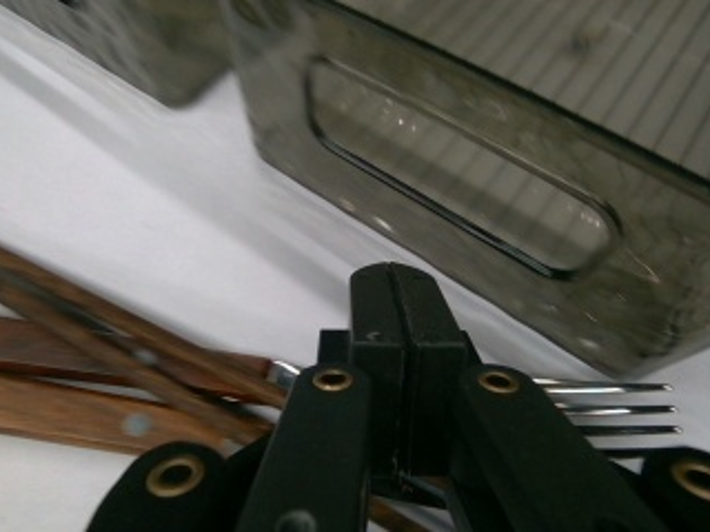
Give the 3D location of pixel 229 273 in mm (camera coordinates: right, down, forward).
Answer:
(-41, 3, 158)

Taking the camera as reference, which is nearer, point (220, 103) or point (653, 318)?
point (653, 318)

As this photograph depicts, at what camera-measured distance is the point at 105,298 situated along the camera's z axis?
0.154 m

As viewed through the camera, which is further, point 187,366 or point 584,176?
point 187,366

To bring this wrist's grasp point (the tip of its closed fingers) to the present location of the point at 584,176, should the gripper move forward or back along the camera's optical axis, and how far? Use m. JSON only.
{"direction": "back", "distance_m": 0.018}

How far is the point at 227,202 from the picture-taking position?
0.171 metres

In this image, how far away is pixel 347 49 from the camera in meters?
0.109

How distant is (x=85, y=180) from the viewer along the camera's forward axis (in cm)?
17.6

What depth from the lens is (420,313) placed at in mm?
82

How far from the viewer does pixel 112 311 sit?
140 millimetres

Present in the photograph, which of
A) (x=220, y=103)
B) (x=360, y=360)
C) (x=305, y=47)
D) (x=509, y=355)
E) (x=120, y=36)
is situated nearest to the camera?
(x=360, y=360)

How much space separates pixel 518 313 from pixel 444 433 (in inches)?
3.10

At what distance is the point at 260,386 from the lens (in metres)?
0.133

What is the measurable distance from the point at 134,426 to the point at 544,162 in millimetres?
121

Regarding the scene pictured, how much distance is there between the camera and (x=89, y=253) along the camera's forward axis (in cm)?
16.2

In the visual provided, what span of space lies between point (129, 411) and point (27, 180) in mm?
105

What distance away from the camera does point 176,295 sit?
154mm

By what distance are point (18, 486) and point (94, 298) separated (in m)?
0.055

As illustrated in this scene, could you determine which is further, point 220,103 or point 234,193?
point 220,103

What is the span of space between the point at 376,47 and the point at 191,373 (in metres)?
0.097

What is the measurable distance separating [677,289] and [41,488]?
0.541 ft

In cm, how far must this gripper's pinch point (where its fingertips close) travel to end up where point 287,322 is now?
4.7

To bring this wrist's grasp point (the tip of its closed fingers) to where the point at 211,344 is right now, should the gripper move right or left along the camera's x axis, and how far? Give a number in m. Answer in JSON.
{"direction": "left", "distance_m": 0.049}

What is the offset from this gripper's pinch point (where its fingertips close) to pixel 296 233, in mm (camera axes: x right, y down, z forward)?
(-25, -18, 52)

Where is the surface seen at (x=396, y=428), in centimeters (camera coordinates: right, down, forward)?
(0.6, 2.5, 7.5)

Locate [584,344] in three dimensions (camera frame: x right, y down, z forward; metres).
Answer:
(0.064, 0.022, 0.135)

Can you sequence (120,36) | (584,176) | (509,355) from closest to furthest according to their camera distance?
(584,176), (509,355), (120,36)
